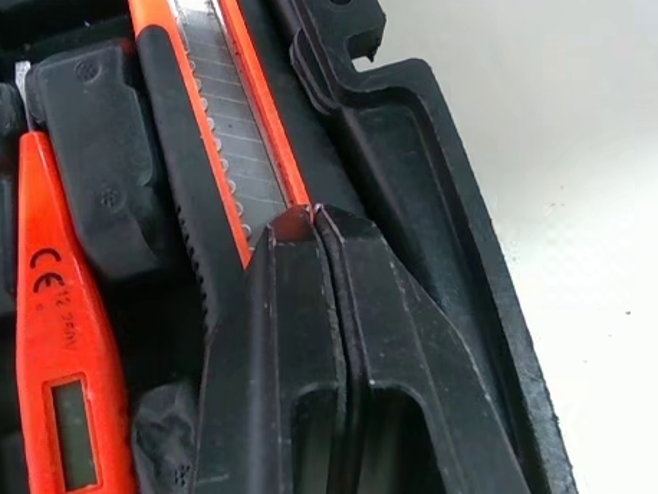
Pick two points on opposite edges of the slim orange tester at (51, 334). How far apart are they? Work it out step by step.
Physical size ≈ 1.6 cm
Edges: (16, 339), (111, 328)
Size in pixels = √((111 − 16)² + (339 − 328)²) = 96 px
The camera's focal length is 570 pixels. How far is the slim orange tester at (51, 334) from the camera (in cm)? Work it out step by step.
Depth = focal length × physical size / size in pixels = 570 × 1.6 / 96 = 9.5 cm
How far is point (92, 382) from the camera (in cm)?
9.9
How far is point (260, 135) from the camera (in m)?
0.113
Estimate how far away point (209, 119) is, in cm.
11.4
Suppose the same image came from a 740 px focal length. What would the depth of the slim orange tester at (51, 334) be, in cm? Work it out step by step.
Depth = focal length × physical size / size in pixels = 740 × 1.6 / 96 = 12.3 cm
